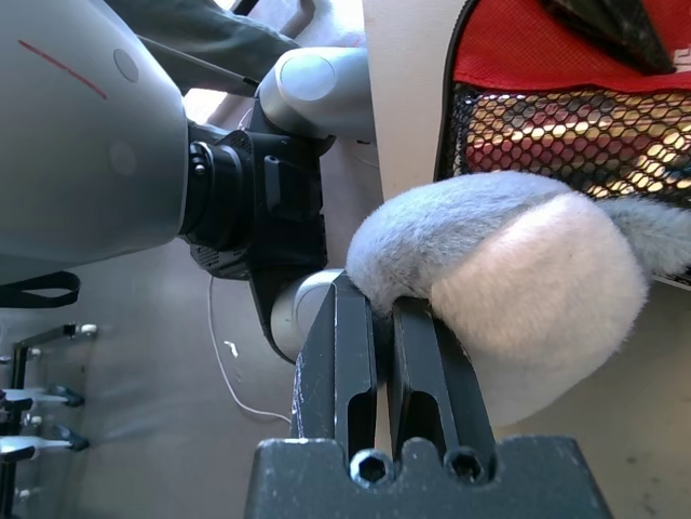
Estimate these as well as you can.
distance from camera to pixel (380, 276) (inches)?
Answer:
About 4.0 inches.
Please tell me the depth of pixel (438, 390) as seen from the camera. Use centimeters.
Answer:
It's roughly 7.8 centimeters from the lens.
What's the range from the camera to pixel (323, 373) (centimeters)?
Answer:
Approximately 8.3 centimeters.
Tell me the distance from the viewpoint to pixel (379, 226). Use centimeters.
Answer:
I'd estimate 10.5 centimeters.
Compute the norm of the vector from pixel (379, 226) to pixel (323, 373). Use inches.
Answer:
Around 1.6 inches.
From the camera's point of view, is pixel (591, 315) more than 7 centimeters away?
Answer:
Yes
